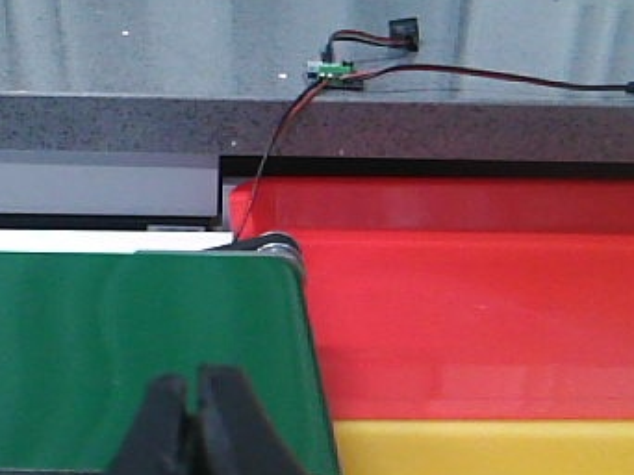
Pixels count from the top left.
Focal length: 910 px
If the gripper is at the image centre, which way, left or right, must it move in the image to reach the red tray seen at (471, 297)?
right

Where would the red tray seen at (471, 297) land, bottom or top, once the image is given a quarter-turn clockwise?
bottom

